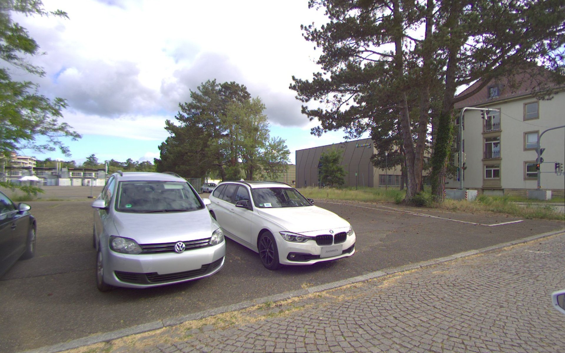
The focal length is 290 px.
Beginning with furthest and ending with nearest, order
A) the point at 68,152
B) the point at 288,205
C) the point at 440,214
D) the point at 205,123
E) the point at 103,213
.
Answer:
the point at 205,123, the point at 68,152, the point at 440,214, the point at 288,205, the point at 103,213

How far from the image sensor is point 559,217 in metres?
11.5

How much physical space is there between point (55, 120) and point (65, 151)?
1.38 m

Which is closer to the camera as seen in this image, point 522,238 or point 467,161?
point 522,238

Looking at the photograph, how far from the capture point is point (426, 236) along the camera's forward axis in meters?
7.66

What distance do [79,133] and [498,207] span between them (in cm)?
1922

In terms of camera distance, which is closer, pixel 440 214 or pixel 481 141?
pixel 440 214

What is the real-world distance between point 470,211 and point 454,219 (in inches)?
133

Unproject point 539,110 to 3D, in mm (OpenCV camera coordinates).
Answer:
(30125, -7706, 34227)

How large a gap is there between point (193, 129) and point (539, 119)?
47.2 metres

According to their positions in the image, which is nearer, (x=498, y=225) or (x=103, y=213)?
(x=103, y=213)

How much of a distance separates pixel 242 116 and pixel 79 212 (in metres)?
33.2

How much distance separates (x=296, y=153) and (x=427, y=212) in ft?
217

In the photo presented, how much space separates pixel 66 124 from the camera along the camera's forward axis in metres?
13.3

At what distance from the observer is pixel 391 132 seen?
159 ft

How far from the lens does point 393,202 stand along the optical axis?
56.8ft

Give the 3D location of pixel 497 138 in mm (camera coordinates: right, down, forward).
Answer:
(27824, -5105, 37860)

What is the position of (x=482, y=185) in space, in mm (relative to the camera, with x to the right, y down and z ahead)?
(26880, 841, 39376)

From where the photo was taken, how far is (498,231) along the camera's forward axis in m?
8.87

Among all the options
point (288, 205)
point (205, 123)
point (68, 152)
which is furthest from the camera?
point (205, 123)

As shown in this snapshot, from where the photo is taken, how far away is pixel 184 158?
162ft

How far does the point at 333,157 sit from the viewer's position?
156 feet

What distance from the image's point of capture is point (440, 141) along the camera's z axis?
17.1 meters
